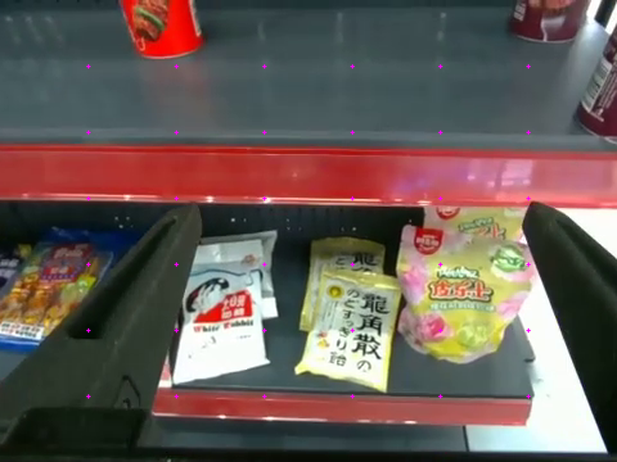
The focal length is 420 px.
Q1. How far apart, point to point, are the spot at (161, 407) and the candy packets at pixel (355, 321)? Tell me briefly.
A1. Looks like 30.4 cm.

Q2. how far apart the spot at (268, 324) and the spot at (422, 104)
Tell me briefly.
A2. Just about 44.6 cm.

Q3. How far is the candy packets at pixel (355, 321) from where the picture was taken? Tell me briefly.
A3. Close to 63.7 cm.

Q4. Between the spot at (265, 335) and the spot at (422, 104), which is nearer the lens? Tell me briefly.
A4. That's the spot at (422, 104).

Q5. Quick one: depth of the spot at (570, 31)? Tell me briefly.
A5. I'd estimate 38.7 cm.

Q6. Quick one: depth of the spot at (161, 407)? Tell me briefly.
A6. Estimated at 61.8 cm.

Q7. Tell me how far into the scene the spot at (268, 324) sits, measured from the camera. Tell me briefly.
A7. Depth: 66.3 cm.

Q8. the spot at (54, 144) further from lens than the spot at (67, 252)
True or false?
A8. false

